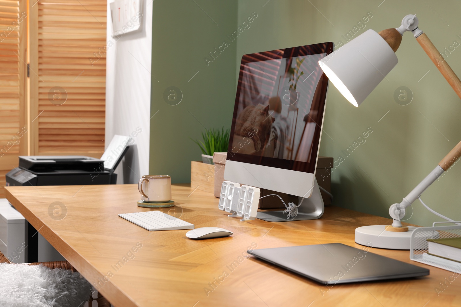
Query: How long is it, the black printer?
1) 39 cm 2) 23 cm 3) 66 cm 4) 14 cm
Result: 1
Query: So how long's the silver closed laptop?
1) 36 cm 2) 63 cm
Result: 1
Query: How long is the white computer mouse at its longest point?
1) 16 cm 2) 11 cm
Result: 2
